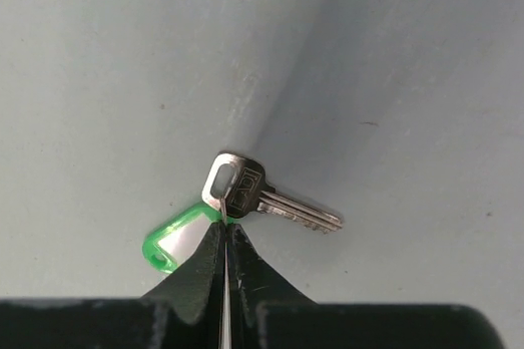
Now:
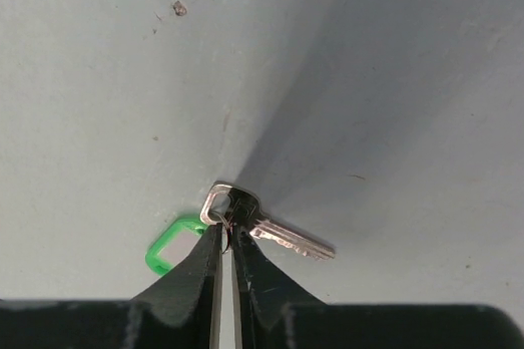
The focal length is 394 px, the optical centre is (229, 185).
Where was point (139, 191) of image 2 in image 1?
[143, 171]
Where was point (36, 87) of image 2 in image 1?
[38, 64]
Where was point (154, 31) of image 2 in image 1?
out of view
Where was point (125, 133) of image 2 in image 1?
[130, 105]
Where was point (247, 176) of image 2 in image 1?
[255, 139]
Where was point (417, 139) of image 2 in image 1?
[427, 73]
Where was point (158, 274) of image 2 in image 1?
[163, 271]
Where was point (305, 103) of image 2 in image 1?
[314, 48]
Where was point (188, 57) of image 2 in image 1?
[196, 12]
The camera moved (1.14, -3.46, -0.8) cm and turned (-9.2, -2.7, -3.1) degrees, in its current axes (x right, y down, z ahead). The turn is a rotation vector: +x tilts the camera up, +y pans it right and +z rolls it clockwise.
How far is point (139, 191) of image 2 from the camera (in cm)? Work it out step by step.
In image 1: (143, 171)
Lens distortion: small
Corrected for the turn = (143, 171) rotated by (9.2, 2.7, 3.1) degrees = (163, 103)
Disparity in y = 103 - 191 = -88 px
Pixels from centre = 103 - 185 = -82 px
Depth = (focal length × move down - pixels from centre × move ahead) / disparity = (394 × (-3.46) - (-82) × (-0.8)) / (-88) = (-1363.24 - 65.6) / (-88) = -1428.84 / (-88) = 16.2 cm
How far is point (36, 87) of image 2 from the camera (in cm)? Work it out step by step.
In image 1: (38, 64)
Lens distortion: small
Corrected for the turn = (38, 64) rotated by (9.2, 2.7, 3.1) degrees = (57, -16)
Disparity in y = -16 - 87 = -103 px
Pixels from centre = -16 - 185 = -201 px
Depth = (focal length × move down - pixels from centre × move ahead) / disparity = (394 × (-3.46) - (-201) × (-0.8)) / (-103) = (-1363.24 - 160.8) / (-103) = -1524.04 / (-103) = 14.8 cm
